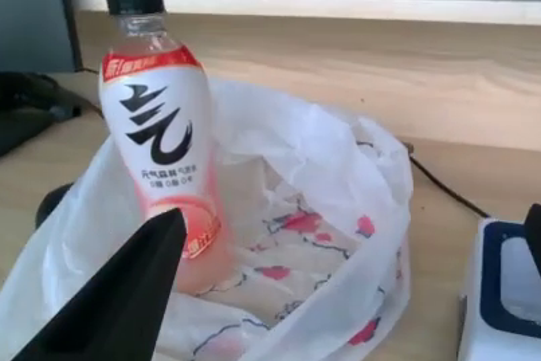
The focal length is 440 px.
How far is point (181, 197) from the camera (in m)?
0.29
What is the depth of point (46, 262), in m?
0.29
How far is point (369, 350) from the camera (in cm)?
28.2
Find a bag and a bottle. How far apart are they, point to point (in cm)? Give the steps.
Bag: pixel (283, 326), depth ≈ 26.5 cm
Bottle: pixel (156, 93), depth ≈ 25.2 cm
Gap across the image ≈ 15.3 cm
Depth gap = 26.5 - 25.2 = 1.3 cm
Straight-line distance = √(gap across the image² + depth gap²) = √(15.3² + 1.3²) = 15.4 cm
